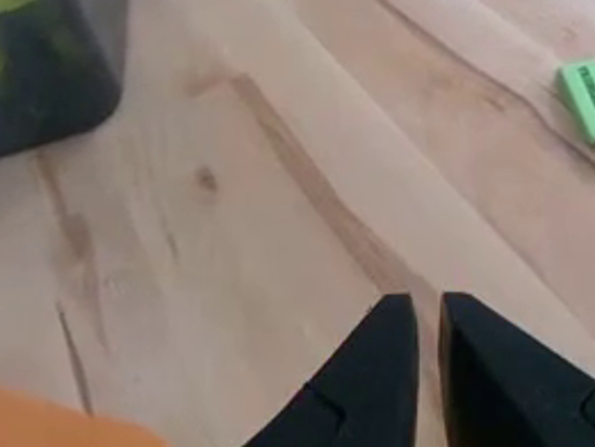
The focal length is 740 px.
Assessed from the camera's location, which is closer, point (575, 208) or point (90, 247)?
point (575, 208)

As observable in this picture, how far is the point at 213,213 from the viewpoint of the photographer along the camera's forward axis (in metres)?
0.35

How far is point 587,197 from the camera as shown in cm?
29.8

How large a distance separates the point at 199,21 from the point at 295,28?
69mm

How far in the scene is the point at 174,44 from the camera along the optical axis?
0.46 meters

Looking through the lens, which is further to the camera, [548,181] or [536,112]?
[536,112]

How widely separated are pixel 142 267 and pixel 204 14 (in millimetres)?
200

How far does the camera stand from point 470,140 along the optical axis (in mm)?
337

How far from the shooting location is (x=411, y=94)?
369 mm

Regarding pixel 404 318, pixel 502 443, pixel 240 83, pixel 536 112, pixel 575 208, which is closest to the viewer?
pixel 502 443

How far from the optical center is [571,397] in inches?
2.76

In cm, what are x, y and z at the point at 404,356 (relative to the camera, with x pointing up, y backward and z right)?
(-1.5, -8.4, 1.2)

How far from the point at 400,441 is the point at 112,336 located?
263 mm

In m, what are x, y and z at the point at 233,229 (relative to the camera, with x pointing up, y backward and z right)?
(-0.002, -0.340, -0.028)

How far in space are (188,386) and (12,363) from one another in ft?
0.27

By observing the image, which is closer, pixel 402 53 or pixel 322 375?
pixel 322 375

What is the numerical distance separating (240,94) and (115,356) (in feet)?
0.53

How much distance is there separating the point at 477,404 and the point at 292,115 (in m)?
0.31

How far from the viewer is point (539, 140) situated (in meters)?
0.33

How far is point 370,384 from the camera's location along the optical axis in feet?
0.25

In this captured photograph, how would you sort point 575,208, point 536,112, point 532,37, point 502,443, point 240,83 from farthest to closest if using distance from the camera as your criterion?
1. point 240,83
2. point 532,37
3. point 536,112
4. point 575,208
5. point 502,443

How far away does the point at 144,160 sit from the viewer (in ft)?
1.27

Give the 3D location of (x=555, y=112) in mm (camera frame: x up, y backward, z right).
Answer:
(51, -334, 119)
